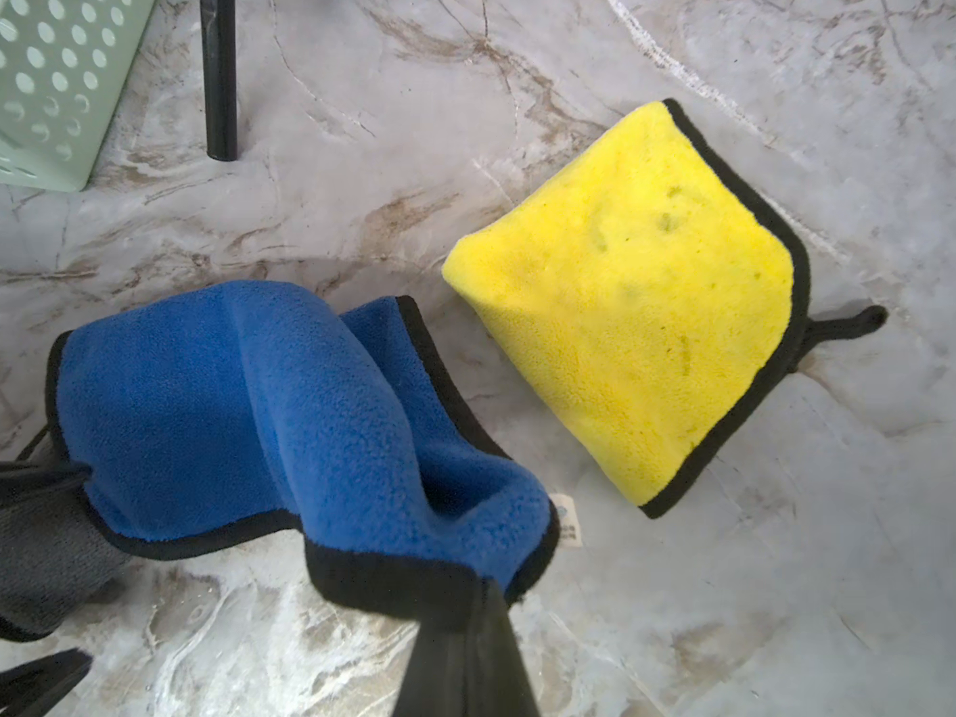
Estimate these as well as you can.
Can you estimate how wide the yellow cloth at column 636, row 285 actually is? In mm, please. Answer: 145 mm
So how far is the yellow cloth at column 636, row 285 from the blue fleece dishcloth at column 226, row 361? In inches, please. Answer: 7.7 in
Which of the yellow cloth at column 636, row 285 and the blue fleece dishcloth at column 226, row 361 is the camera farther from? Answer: The yellow cloth
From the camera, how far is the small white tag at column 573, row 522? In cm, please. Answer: 22.4 cm
